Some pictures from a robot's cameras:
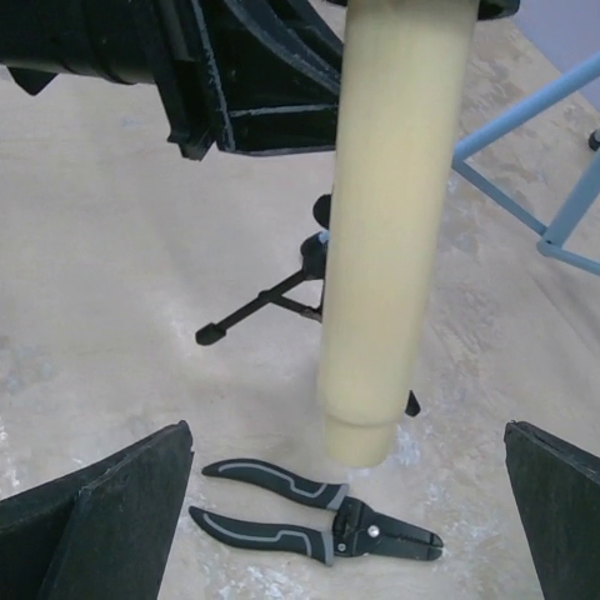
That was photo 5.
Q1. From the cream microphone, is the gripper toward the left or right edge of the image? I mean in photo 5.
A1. left

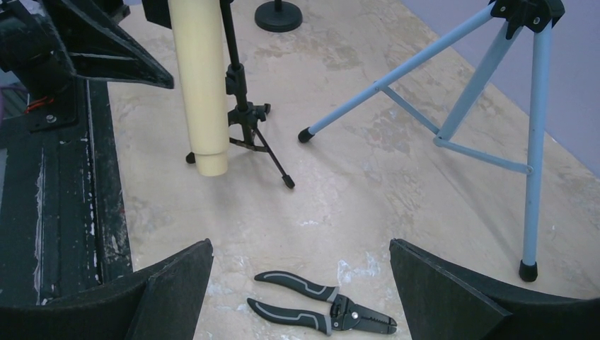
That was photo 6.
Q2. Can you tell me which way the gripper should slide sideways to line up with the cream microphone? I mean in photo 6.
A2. left

